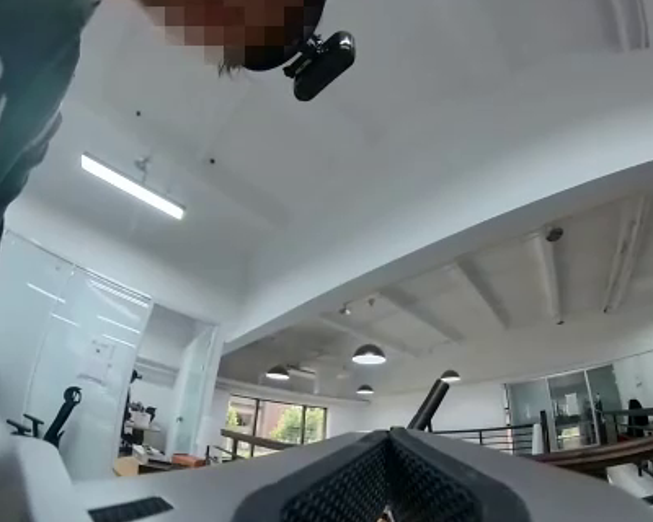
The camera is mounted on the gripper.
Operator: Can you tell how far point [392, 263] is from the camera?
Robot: Approximately 60.5 inches
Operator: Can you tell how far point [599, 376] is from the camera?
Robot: Approximately 96.9 inches
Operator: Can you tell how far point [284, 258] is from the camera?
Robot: Approximately 113.7 inches
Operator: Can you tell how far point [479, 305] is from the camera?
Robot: Approximately 145.5 inches
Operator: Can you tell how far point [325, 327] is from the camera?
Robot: Approximately 187.8 inches
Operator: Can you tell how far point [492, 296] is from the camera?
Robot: Approximately 137.9 inches
